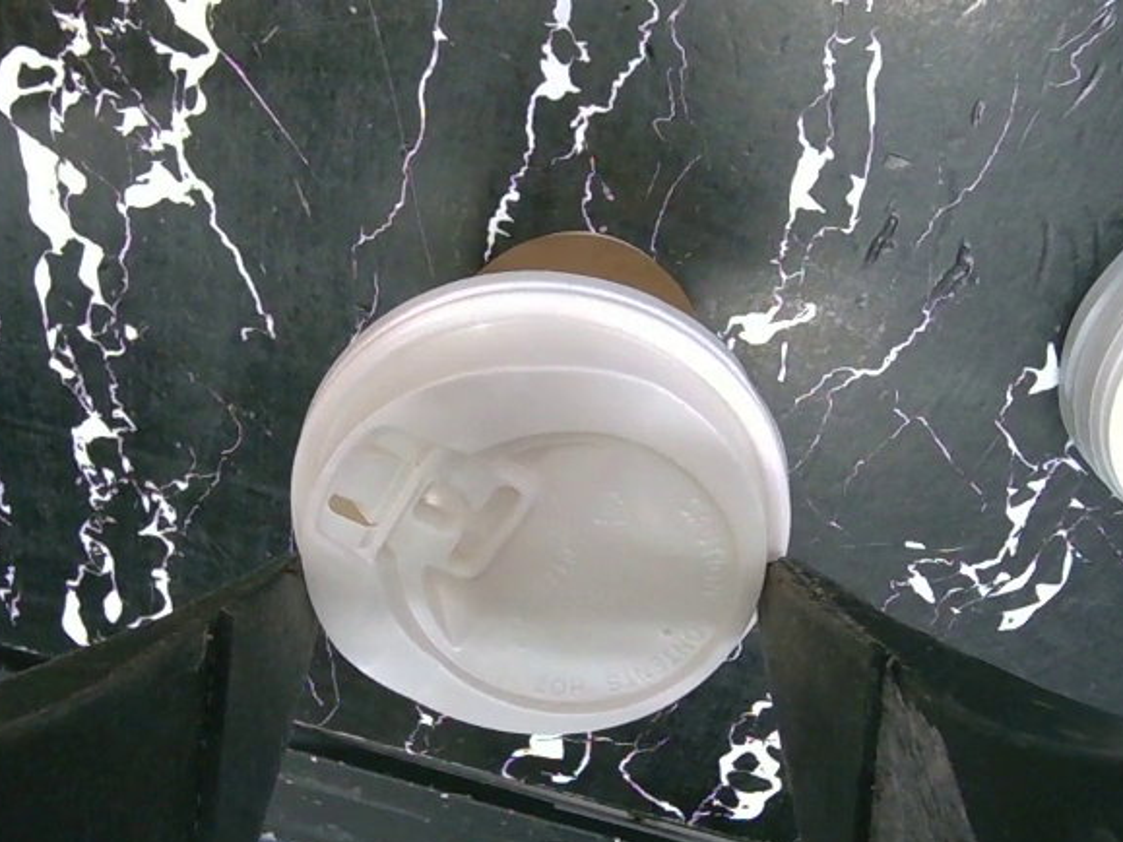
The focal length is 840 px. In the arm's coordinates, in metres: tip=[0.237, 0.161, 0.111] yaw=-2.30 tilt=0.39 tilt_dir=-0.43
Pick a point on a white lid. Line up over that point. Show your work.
White lid: pixel (538, 476)
Spot straight below the gripper: (533, 573)
Gap right in the picture ≈ 0.003 m
Gap up in the picture ≈ 0.024 m
Picture right, in the arm's axes = (cos(yaw), sin(yaw)) = (cos(-2.30), sin(-2.30)) = (-0.666, -0.746)
Picture up, in the arm's axes = (-sin(yaw), cos(yaw)) = (0.746, -0.666)
Move = gap right · picture right + gap up · picture up = 0.003 · (-0.666, -0.746) + 0.024 · (0.746, -0.666) = (0.016, -0.018) m
Target = tip + move = (0.237, 0.161) + (0.016, -0.018) = (0.253, 0.143) m
Distance to move = √(0.016² + (-0.018)²) = 0.024 m
Lined up before the move (within 0.02 m)? 0.024 ≥ 0.02, so no
